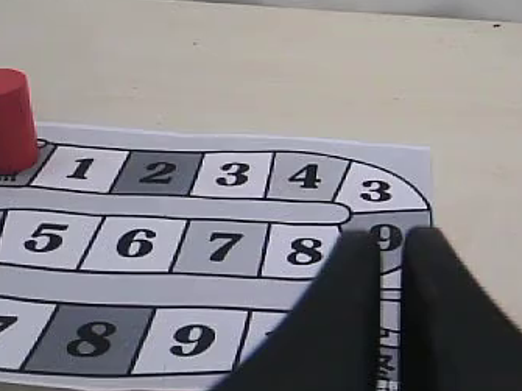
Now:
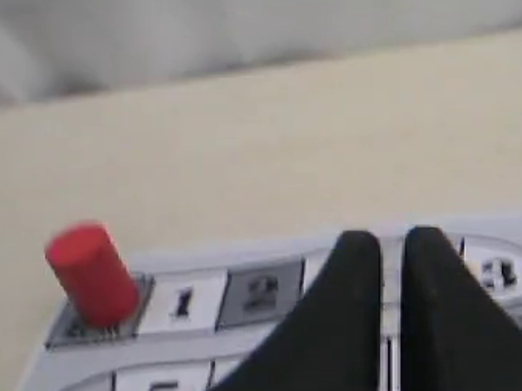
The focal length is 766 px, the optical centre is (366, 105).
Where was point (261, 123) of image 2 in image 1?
[182, 43]
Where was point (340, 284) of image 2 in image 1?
on the gripper
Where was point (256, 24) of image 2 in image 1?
out of view
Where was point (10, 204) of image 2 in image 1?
out of view
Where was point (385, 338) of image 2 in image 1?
[266, 223]
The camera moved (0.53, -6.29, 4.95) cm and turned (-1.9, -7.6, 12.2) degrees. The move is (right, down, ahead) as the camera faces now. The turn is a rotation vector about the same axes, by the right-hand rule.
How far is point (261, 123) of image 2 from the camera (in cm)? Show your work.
Match in image 1: (182, 43)
Lens distortion: small
With the camera's turn undone = (182, 43) rotated by (1.9, 7.6, -12.2) degrees = (274, 48)
Disparity in y = 48 − 123 = -75 px
Pixels from centre = 48 − 105 = -57 px
Depth = (focal length × move down − pixels from centre × move ahead) ÷ disparity = (766 × (-6.29) − (-57) × 4.95) ÷ (-75) = (-4818.14 − (-282.15)) ÷ (-75) = -4535.99 ÷ (-75) = 60.5 cm
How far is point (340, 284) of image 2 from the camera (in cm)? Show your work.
Match in image 1: it moves with the camera, so can't triangulate
Estimated depth ≈ 9.6 cm
